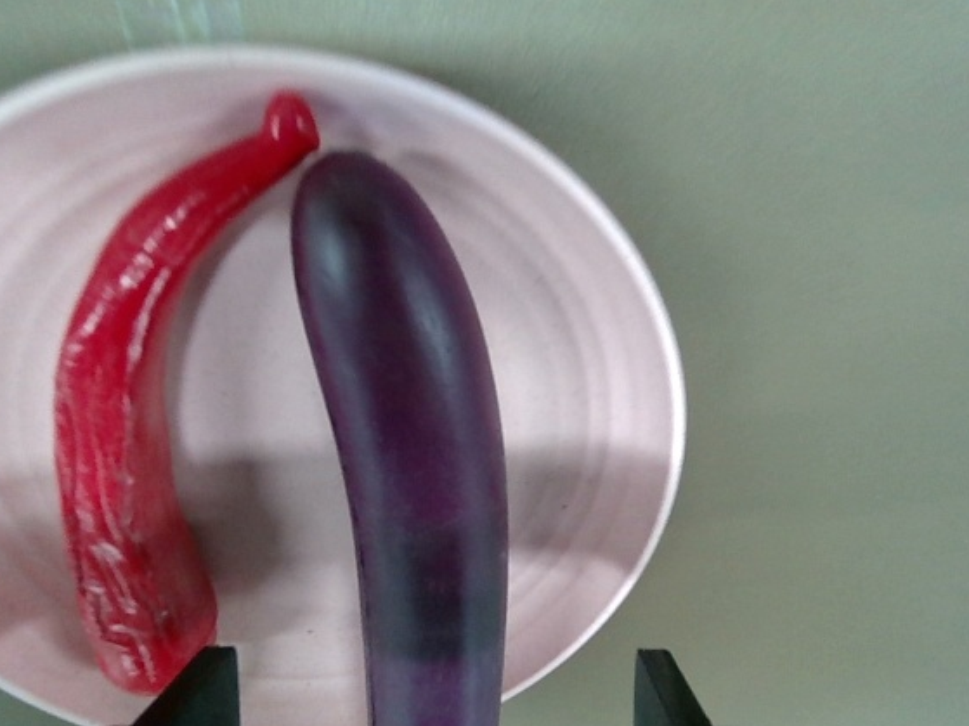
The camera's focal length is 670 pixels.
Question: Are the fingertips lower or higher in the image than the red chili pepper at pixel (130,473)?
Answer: lower

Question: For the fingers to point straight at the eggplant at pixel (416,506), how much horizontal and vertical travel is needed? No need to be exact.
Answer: left: 4 mm and up: 43 mm

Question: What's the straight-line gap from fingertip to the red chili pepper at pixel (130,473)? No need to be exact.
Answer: 89 mm

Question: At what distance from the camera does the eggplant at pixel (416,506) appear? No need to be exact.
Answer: 145 mm

